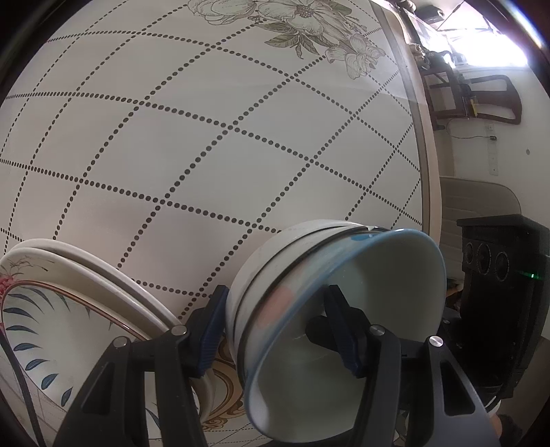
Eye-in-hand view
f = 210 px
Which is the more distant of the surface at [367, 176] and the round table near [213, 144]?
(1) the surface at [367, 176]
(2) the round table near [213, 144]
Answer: 1
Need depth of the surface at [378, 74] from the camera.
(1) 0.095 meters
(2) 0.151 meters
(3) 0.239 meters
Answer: 2
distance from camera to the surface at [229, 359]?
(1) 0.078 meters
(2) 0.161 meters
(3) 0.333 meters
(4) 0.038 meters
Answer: 2
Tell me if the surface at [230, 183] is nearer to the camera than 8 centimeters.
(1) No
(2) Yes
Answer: 1
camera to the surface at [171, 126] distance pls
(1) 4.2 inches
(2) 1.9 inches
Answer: 1
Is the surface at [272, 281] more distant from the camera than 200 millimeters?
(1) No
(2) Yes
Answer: 1
